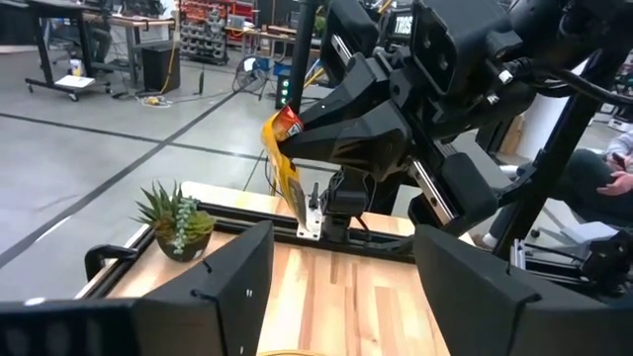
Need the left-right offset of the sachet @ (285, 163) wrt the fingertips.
It comes to 3.0 cm to the left.
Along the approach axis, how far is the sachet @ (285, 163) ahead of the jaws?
The sachet @ (285, 163) is 7.8 cm ahead.
